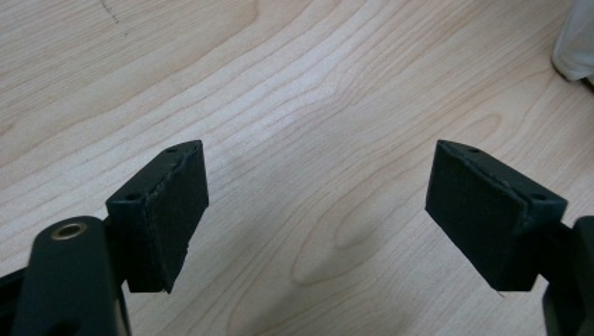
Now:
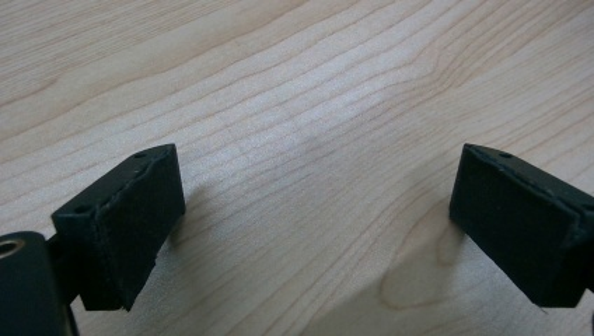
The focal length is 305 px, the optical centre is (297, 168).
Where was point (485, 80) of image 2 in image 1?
[377, 97]
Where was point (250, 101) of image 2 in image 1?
[185, 131]
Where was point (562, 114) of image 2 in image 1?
[434, 121]
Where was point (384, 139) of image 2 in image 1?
[295, 153]
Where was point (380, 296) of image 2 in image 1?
[291, 277]
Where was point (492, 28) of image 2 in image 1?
[384, 51]
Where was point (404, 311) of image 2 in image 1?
[309, 286]
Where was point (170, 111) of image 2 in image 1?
[117, 145]
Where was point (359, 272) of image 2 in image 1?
[275, 261]
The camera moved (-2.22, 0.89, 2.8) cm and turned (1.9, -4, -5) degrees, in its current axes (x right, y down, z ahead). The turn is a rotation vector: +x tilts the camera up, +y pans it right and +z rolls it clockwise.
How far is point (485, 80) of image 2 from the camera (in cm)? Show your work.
Same point in image 1: (377, 97)
Lens distortion: small
With the camera's turn undone = (377, 97) rotated by (-1.9, 4, 5) degrees = (405, 114)
Disparity in x = 405 − 485 = -80 px
Pixels from centre = 405 − 297 = 108 px
Depth = (focal length × move right − pixels from centre × move ahead) ÷ disparity = (305 × (-2.22) − 108 × 2.8) ÷ (-80) = (-677.1 − 302.4) ÷ (-80) = -979.5 ÷ (-80) = 12.2 cm
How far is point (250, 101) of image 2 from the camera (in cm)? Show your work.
Same point in image 1: (185, 131)
Lens distortion: small
With the camera's turn undone = (185, 131) rotated by (-1.9, 4, 5) degrees = (212, 133)
Disparity in x = 212 − 250 = -38 px
Pixels from centre = 212 − 297 = -85 px
Depth = (focal length × move right − pixels from centre × move ahead) ÷ disparity = (305 × (-2.22) − (-85) × 2.8) ÷ (-38) = (-677.1 − (-238)) ÷ (-38) = -439.1 ÷ (-38) = 11.6 cm
